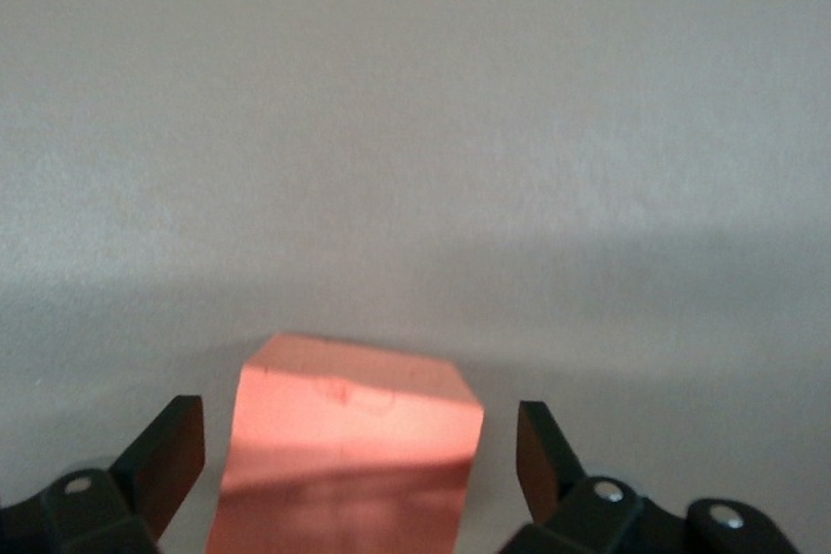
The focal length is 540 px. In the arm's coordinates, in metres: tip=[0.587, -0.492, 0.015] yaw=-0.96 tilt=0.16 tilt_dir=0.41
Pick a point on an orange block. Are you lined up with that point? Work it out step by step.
Orange block: at (351, 451)
Where the gripper would land: (361, 431)
Gap right in the picture: about -0.001 m
Gap up in the picture: about 0.007 m (measured in the arm's xy plane; from this camera angle, the point appears below the landing spot)
Picture right, in the arm's axes = (cos(yaw), sin(yaw)) = (cos(-0.96), sin(-0.96)) = (0.574, -0.819)
Picture up, in the arm's axes = (-sin(yaw), cos(yaw)) = (0.819, 0.574)
Move = gap right * picture right + gap up * picture up = -0.001 * (0.574, -0.819) + 0.007 * (0.819, 0.574) = (0.005, 0.005) m
New position = tip + move = (0.587, -0.492) + (0.005, 0.005) = (0.592, -0.487) m
Length of the move = sqrt(0.005^2 + 0.005^2) = 0.007 m
Lined up (within 0.02 m)? 0.007 < 0.02, so yes
